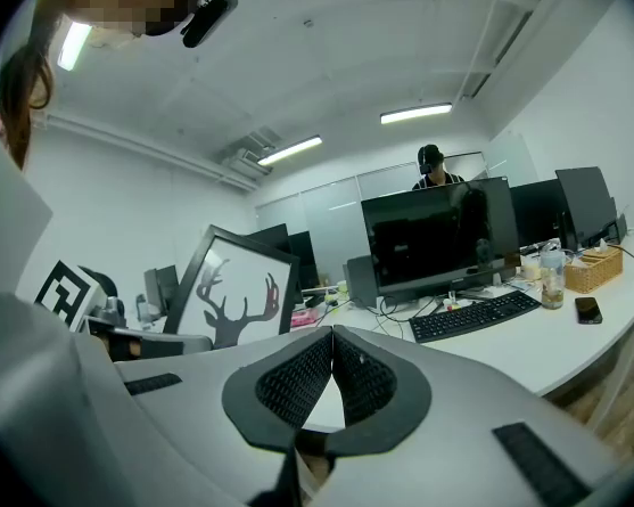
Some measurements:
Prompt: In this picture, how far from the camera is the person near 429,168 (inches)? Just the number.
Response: 38.6

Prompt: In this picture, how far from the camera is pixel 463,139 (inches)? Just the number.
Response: 87.3

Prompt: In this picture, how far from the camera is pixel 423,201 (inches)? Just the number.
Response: 20.6

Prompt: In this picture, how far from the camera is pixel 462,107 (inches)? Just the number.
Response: 81.7

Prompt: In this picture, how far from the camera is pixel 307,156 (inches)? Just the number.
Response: 128.3

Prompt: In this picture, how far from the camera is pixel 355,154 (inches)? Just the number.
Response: 116.2

